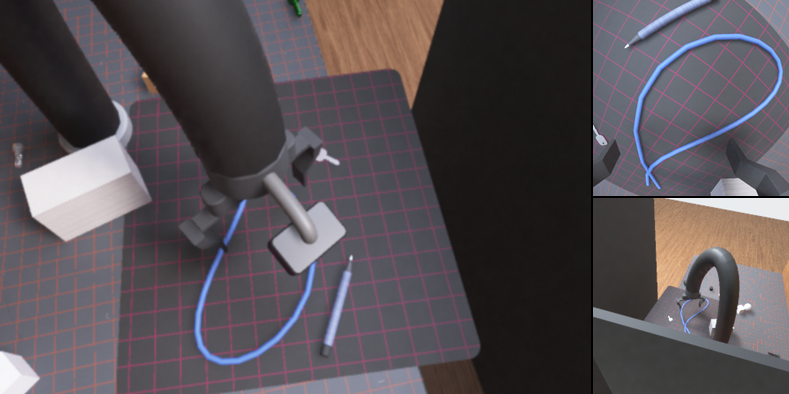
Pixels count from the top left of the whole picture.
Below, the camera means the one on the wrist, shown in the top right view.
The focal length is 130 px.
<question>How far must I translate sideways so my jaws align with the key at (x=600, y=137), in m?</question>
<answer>0.11 m to the left</answer>
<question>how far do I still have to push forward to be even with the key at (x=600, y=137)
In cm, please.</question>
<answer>About 4 cm</answer>
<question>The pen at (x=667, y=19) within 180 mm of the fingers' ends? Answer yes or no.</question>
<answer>Yes</answer>
